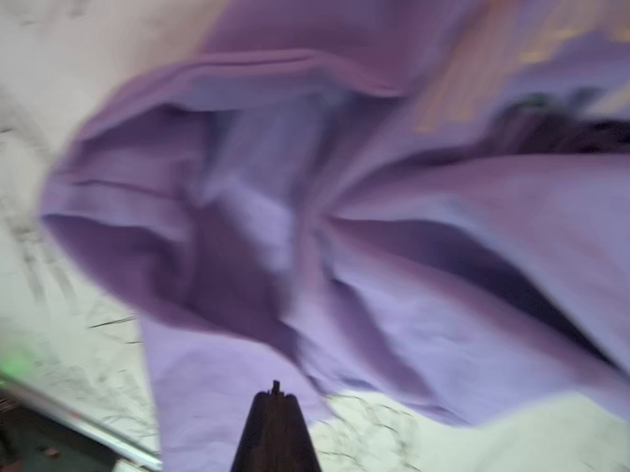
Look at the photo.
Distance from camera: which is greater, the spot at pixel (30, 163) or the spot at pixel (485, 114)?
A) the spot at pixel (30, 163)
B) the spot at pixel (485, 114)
A

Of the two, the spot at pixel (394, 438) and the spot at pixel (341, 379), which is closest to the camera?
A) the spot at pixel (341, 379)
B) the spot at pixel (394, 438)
A

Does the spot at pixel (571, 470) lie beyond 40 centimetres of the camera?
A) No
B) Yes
A

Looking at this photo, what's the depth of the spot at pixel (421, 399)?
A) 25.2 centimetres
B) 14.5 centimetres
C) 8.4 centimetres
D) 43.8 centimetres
B

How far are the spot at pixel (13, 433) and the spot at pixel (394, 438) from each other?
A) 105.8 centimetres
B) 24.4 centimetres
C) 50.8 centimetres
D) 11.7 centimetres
B

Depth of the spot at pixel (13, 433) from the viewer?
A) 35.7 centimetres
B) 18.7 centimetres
B

